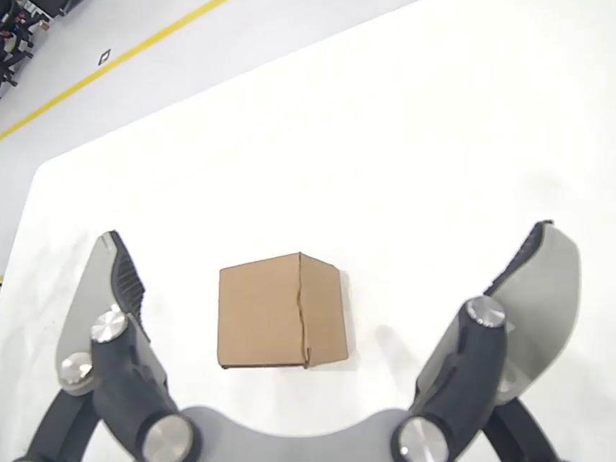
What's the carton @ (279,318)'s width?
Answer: Around 112 mm.
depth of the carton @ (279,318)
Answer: Around 260 mm.
